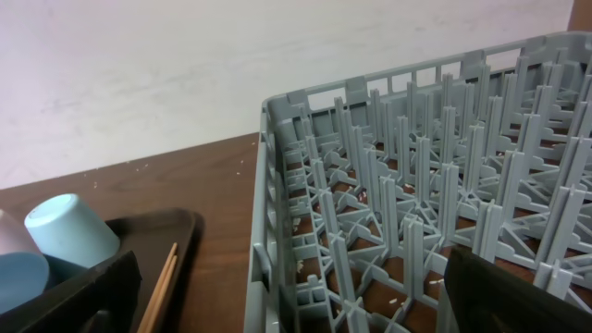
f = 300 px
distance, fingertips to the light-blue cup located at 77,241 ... 0.354 m
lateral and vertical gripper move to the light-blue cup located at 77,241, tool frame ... 0.250 m to the left and 0.151 m down
